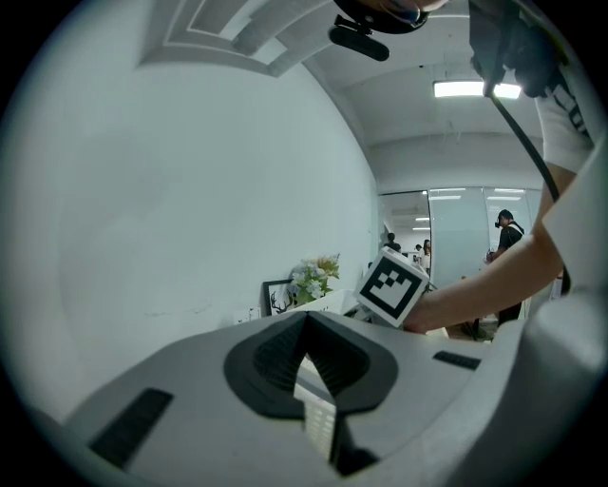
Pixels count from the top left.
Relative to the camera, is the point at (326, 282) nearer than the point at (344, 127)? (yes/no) Yes
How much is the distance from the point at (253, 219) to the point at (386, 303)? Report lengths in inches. Close to 19.0 inches.
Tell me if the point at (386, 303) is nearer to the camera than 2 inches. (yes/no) No
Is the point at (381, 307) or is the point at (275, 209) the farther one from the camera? the point at (275, 209)
